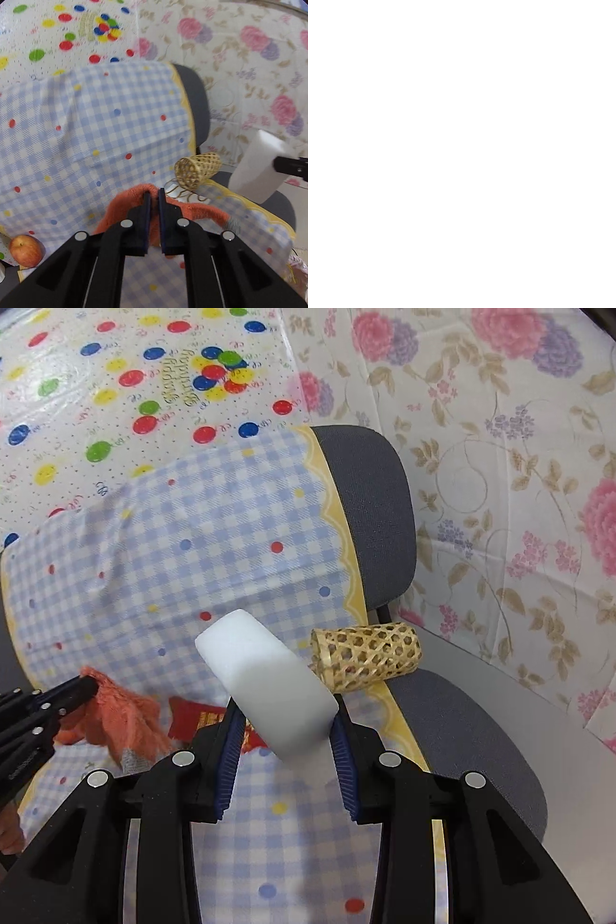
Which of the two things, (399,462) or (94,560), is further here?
(399,462)

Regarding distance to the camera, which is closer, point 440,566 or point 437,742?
point 437,742

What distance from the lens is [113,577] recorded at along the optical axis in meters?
0.325

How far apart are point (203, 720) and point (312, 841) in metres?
0.210

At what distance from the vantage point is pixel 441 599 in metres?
0.493

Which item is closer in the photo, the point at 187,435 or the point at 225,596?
the point at 225,596

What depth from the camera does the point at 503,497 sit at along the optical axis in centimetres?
30.7

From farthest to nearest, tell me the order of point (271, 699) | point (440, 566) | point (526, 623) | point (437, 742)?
1. point (440, 566)
2. point (526, 623)
3. point (437, 742)
4. point (271, 699)

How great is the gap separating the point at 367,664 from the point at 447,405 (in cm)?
39.2

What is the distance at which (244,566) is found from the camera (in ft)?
1.187

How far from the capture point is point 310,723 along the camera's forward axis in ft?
0.349

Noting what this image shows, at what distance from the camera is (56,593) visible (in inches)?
11.91

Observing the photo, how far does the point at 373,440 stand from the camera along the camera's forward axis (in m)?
0.351

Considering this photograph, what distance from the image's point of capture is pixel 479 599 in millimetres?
412

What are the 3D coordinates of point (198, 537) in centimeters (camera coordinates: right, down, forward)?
(-13.8, -10.2, 34.7)

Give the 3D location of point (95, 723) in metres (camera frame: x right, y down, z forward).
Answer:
(-0.167, 0.084, 0.174)

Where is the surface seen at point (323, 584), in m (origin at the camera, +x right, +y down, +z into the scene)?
(0.022, -0.041, 0.381)

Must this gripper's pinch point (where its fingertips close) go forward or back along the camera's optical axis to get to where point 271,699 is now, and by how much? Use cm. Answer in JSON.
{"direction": "back", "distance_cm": 2.1}

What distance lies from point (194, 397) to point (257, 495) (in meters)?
0.358

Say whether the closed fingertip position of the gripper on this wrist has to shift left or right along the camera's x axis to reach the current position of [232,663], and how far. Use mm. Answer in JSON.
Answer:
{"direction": "left", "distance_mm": 21}

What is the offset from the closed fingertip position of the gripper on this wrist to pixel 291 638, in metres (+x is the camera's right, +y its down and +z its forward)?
(-0.015, -0.012, 0.277)

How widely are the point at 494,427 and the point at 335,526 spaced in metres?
0.271

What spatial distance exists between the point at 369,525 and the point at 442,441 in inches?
7.60

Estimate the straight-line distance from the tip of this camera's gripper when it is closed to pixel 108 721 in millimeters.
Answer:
149

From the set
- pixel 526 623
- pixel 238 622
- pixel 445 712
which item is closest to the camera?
pixel 238 622

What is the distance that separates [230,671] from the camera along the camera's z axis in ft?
0.366

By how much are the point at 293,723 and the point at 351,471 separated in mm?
346
